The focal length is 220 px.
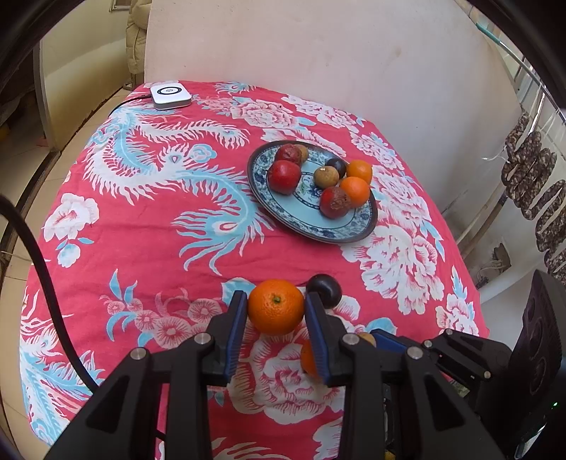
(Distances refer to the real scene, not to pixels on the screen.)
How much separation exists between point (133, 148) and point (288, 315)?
23.8 cm

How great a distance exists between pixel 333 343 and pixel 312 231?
121 millimetres

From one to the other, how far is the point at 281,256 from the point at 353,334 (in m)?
0.10

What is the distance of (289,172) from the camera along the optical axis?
0.612 ft

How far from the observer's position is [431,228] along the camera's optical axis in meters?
0.28

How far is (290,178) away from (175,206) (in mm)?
104

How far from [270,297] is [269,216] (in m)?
0.10

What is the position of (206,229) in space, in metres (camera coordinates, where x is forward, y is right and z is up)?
(0.166, -0.053, 0.010)

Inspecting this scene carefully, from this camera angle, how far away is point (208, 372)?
0.213 feet

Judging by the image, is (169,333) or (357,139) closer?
(169,333)

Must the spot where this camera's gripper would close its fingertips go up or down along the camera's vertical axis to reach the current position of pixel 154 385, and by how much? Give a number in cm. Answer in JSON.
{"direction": "down", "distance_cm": 1.8}

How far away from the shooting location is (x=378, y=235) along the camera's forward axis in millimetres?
223

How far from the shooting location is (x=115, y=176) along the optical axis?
0.17 meters

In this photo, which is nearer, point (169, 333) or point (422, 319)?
point (169, 333)

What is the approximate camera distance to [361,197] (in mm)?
204

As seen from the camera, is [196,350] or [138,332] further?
[138,332]

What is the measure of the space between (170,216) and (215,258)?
5.5cm

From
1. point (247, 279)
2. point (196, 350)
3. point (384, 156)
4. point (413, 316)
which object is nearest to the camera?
point (196, 350)

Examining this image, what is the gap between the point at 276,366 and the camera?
0.410 feet

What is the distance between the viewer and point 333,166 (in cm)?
22.9

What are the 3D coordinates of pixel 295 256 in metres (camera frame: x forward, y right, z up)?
(0.177, 0.018, -0.012)

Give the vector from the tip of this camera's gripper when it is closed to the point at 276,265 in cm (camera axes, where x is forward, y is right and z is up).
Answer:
(3.7, 0.3, 1.7)

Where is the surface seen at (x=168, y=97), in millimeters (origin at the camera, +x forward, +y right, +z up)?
(250, -161, 223)

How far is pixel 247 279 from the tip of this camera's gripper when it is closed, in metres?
0.03

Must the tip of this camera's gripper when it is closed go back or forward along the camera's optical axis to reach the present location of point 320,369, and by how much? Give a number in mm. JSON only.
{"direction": "back", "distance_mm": 59}

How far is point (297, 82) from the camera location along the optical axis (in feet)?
1.21

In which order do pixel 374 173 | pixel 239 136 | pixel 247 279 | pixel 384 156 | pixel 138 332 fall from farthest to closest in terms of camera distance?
pixel 384 156 → pixel 374 173 → pixel 239 136 → pixel 247 279 → pixel 138 332
